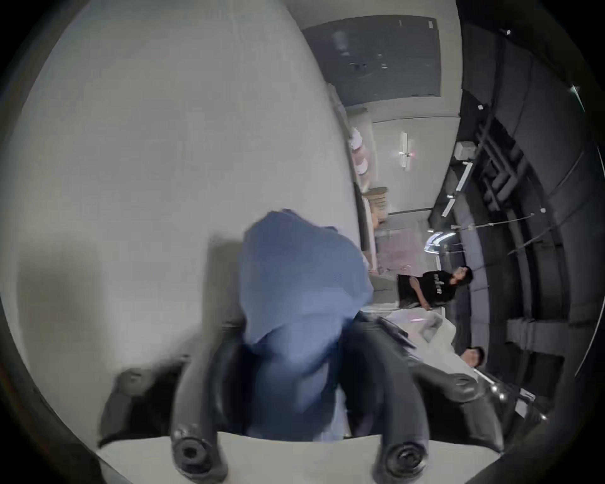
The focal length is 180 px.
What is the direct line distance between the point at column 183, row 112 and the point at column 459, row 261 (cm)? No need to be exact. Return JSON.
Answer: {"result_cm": 567}
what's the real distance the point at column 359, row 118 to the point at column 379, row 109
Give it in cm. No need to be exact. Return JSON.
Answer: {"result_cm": 46}
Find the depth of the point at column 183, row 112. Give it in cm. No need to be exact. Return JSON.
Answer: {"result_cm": 7}
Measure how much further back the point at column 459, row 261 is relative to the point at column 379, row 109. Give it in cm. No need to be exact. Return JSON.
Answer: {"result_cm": 136}
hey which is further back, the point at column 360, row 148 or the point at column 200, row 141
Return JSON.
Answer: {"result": "point at column 360, row 148"}
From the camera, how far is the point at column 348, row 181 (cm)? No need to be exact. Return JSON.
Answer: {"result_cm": 82}
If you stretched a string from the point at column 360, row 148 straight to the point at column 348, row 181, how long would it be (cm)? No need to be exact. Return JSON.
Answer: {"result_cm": 226}
